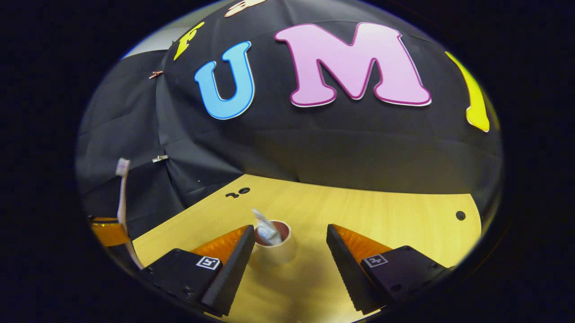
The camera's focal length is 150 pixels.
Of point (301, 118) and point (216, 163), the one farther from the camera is point (216, 163).
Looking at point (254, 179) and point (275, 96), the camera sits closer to point (275, 96).
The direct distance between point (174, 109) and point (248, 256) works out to 919 millimeters.
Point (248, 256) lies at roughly 107 millimeters from the camera.
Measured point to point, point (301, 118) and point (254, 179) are 416 millimeters apart.
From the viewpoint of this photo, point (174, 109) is 588 millimeters away.
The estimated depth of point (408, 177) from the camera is 334 millimeters.
